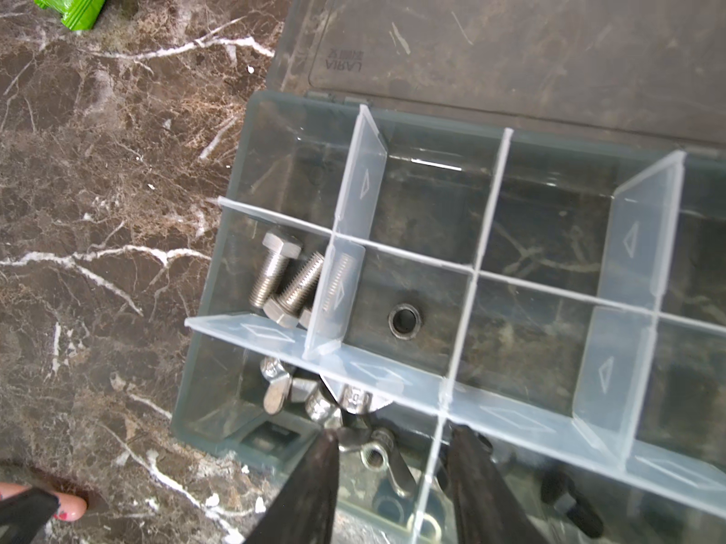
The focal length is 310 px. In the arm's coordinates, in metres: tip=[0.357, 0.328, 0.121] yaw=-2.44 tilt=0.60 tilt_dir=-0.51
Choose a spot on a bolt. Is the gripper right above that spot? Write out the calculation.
Bolt: at (284, 248)
Where the gripper would land: (418, 392)
Gap right in the picture ≈ -0.090 m
Gap up in the picture ≈ 0.072 m
Picture right, in the arm's axes = (cos(yaw), sin(yaw)) = (cos(-2.44), sin(-2.44)) = (-0.764, -0.645)
Picture up, in the arm's axes = (-sin(yaw), cos(yaw)) = (0.645, -0.764)
Move = gap right × picture right + gap up × picture up = -0.090 × (-0.764, -0.645) + 0.072 × (0.645, -0.764) = (0.115, 0.003) m
New position = tip + move = (0.357, 0.328) + (0.115, 0.003) = (0.472, 0.331) m
Distance to move = √(0.115² + 0.003²) = 0.115 m
Lined up (within 0.02 m)? 0.115 ≥ 0.02, so no
